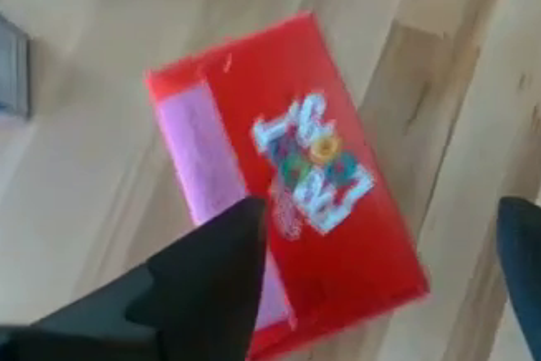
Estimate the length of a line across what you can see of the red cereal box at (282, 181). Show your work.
Real size ≈ 6.8 cm
Edges: (228, 43), (341, 328)
Size in the image = sqrt((341 - 228)^2 + (328 - 43)^2) = 307 px
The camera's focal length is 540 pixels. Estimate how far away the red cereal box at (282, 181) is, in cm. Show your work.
Depth = focal length * real size / size in the image = 540 * 6.8 / 307 = 12.0 cm
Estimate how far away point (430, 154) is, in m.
0.241
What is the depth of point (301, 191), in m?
0.117
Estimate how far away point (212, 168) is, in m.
0.118
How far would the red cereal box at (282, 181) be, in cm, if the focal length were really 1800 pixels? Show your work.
Depth = focal length * real size / size in the image = 1800 * 6.8 / 307 = 39.9 cm
